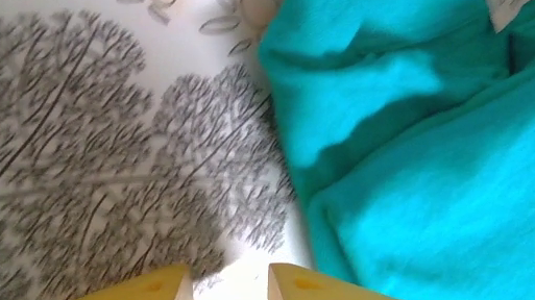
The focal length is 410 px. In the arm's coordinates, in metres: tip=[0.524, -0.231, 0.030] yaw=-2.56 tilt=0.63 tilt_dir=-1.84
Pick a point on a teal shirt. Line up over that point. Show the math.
Teal shirt: at (427, 153)
Going straight down, the gripper lands at: (217, 272)
Offset right in the image ≈ 0.051 m
Offset up in the image ≈ 0.028 m
Image right, in the arm's axes = (cos(yaw), sin(yaw)) = (cos(-2.56), sin(-2.56)) = (-0.836, -0.549)
Image up, in the arm's axes = (-sin(yaw), cos(yaw)) = (0.549, -0.836)
Move = offset right × image right + offset up × image up = 0.051 × (-0.836, -0.549) + 0.028 × (0.549, -0.836) = (-0.027, -0.051) m
New position = tip + move = (0.524, -0.231) + (-0.027, -0.051) = (0.497, -0.282) m
Length of the move = √((-0.027)² + (-0.051)²) = 0.058 m
Lined up already (within 0.02 m)? 0.058 ≥ 0.02, so no
